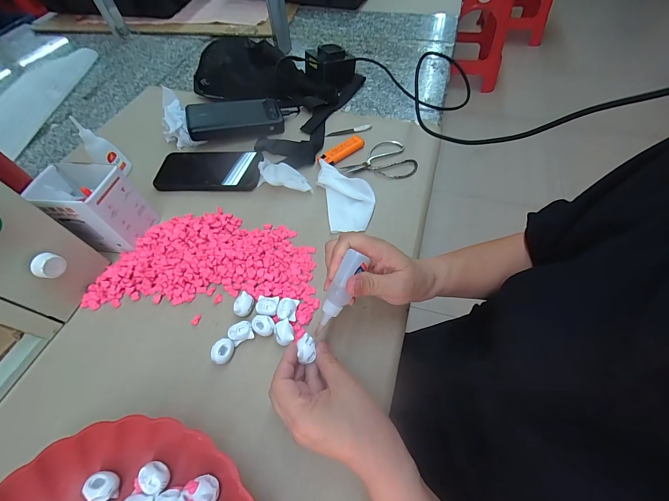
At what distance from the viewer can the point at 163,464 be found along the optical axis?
263mm

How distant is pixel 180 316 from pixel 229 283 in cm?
6.7

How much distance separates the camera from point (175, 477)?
0.266 m

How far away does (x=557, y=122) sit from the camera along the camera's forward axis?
0.842ft

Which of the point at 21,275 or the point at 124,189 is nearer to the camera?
the point at 21,275

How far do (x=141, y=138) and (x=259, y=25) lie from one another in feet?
1.454

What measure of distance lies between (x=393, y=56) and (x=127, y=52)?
672 millimetres

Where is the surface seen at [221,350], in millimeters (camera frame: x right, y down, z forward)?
(-118, 104, 311)

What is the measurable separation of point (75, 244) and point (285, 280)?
247 mm

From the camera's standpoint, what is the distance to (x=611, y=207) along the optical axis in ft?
0.799

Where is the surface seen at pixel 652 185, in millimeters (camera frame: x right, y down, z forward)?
(238, -48, 224)

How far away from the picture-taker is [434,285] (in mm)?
311

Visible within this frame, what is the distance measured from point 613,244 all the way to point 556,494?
177mm

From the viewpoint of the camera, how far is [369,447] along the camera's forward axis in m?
0.222

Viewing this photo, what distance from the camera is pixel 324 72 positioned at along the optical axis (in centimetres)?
55.4

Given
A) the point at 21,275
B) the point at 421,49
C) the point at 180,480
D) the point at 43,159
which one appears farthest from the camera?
the point at 421,49

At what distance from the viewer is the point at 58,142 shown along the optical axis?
0.563 m

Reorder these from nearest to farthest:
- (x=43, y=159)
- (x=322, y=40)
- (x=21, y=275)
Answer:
(x=21, y=275) < (x=43, y=159) < (x=322, y=40)

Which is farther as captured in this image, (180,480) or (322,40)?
(322,40)

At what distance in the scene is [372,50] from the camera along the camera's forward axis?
69.0 cm

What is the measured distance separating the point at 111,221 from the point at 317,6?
0.841 meters

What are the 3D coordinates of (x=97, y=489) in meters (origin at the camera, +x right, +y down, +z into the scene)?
(-0.198, 0.200, 0.249)
